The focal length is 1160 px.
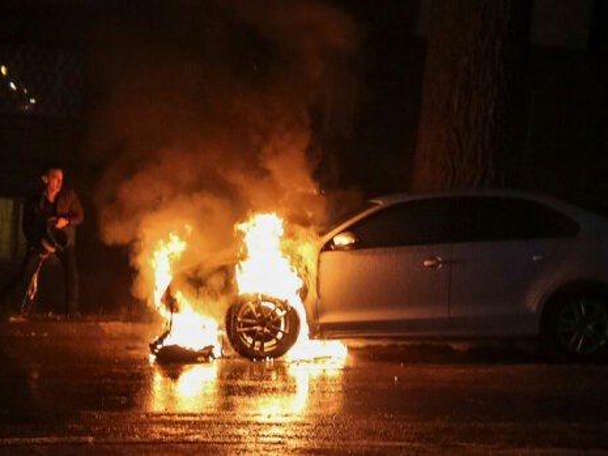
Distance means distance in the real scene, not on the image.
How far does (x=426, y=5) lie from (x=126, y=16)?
495cm

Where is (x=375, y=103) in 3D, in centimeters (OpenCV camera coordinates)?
(120, -208, 1948)

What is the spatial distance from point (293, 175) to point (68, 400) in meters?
4.56

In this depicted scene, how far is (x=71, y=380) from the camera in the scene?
30.6ft

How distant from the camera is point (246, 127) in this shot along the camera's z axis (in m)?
13.7

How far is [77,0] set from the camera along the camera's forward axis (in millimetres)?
17733

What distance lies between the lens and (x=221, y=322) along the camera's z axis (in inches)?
419

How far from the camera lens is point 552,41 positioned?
20209 mm

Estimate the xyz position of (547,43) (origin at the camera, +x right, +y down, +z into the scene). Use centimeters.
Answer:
(425, -323, 2026)

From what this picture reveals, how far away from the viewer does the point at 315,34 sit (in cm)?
1474

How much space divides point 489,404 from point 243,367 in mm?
2491

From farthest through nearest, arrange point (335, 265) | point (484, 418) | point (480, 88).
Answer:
point (480, 88)
point (335, 265)
point (484, 418)

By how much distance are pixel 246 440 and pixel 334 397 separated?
1642mm

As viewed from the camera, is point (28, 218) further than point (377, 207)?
Yes

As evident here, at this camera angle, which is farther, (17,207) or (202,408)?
(17,207)

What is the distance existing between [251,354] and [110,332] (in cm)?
219

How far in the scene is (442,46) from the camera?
42.5ft

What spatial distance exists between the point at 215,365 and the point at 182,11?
26.0ft

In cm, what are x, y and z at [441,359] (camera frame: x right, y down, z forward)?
(127, 122, 1076)

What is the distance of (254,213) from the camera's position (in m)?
11.2

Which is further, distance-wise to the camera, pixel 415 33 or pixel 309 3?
pixel 415 33

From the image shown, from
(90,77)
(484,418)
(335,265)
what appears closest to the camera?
(484,418)

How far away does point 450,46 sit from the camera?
12885 millimetres
